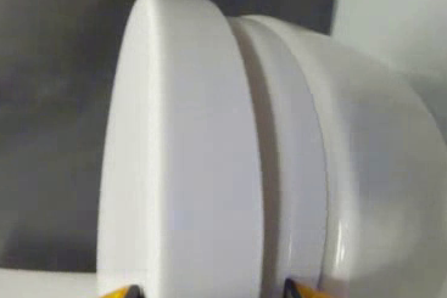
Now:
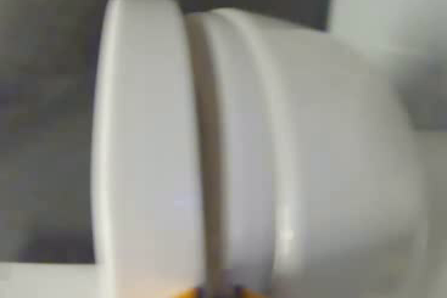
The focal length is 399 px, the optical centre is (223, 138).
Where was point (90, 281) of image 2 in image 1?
[83, 289]
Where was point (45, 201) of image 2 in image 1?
[29, 206]
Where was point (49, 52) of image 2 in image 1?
[44, 51]
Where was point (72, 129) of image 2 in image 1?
[62, 132]
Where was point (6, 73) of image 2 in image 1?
out of view
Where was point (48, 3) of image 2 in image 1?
out of view
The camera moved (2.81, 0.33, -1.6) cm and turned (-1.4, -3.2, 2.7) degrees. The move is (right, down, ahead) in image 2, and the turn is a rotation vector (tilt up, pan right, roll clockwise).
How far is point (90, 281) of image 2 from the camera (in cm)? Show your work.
In image 1: (83, 289)
Lens distortion: too large to triangulate
Depth by eye: about 48.1 cm
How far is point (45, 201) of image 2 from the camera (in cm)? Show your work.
In image 1: (29, 206)
Lens distortion: too large to triangulate
Depth by eye: about 68.3 cm
